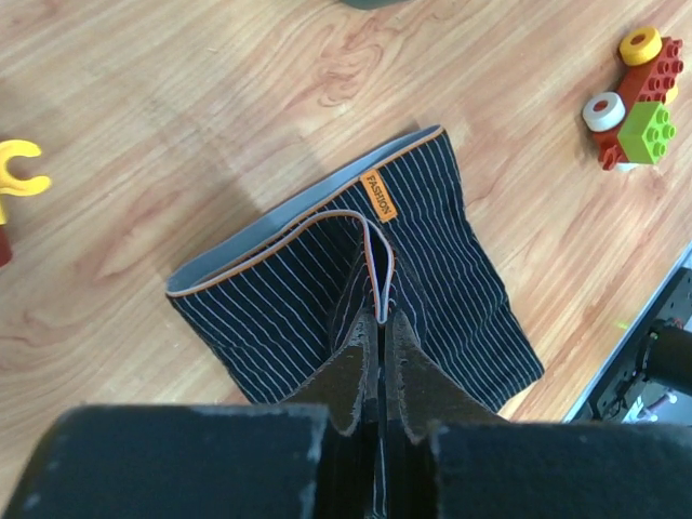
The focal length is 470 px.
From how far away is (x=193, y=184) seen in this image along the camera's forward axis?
208 millimetres

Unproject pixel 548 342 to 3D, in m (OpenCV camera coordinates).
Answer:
(0.170, 0.070, 0.378)

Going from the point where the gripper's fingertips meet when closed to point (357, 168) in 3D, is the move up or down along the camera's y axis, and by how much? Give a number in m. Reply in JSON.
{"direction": "up", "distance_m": 0.067}

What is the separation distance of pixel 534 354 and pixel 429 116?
199 mm

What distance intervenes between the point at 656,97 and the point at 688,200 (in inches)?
7.40

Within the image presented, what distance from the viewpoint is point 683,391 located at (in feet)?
1.416

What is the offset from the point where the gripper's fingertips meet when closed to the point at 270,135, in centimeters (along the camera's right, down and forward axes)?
(-4.6, -7.6, 7.3)

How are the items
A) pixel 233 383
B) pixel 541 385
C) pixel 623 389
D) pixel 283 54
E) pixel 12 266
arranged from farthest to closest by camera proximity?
pixel 623 389 > pixel 541 385 > pixel 233 383 > pixel 283 54 > pixel 12 266

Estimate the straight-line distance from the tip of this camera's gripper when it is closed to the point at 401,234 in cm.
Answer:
12.1

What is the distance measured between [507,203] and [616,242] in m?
0.162

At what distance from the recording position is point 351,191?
24.2cm

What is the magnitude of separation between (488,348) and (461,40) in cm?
20.0

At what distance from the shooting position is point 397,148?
0.836 ft

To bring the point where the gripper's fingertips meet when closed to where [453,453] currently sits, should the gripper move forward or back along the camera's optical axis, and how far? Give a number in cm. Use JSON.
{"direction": "back", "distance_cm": 11.6}

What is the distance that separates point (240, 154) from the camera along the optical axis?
8.51 inches

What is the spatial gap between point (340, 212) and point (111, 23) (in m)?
0.118

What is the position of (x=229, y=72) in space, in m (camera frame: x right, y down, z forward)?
(-0.050, -0.080, 0.206)

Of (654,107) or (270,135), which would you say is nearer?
(270,135)

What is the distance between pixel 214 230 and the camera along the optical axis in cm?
21.7

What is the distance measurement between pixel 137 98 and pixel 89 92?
0.016 metres

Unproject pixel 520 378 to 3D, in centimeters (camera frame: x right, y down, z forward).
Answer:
(13.2, 9.0, 34.1)

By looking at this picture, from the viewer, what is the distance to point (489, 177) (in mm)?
300

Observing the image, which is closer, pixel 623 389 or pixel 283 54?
pixel 283 54

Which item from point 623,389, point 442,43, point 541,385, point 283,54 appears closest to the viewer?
point 283,54

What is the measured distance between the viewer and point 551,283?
36.3 cm

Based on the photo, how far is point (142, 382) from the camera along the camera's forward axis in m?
0.215

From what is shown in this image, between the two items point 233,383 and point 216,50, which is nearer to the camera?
point 216,50
